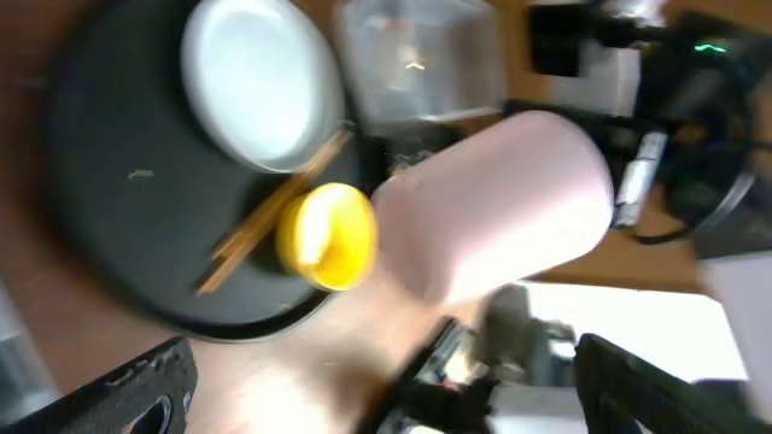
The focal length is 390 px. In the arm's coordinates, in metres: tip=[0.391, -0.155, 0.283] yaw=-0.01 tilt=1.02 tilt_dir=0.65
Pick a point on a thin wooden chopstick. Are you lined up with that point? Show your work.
Thin wooden chopstick: at (253, 229)
Going straight down, the gripper lands at: (57, 285)
Error right in the image ~ 0.159 m
Error up in the image ~ 0.051 m
Image right, in the arm's axes = (cos(yaw), sin(yaw)) = (cos(-0.01), sin(-0.01)) = (1.000, -0.010)
Image up, in the arm's axes = (-sin(yaw), cos(yaw)) = (0.010, 1.000)
Move = error right * image right + error up * image up = 0.159 * (1.000, -0.010) + 0.051 * (0.010, 1.000) = (0.160, 0.049) m
New position = tip + move = (0.391, -0.155) + (0.160, 0.049) = (0.551, -0.106) m
Distance to move = sqrt(0.160**2 + 0.049**2) = 0.167 m
Lined up (within 0.02 m)? 0.167 >= 0.02, so no
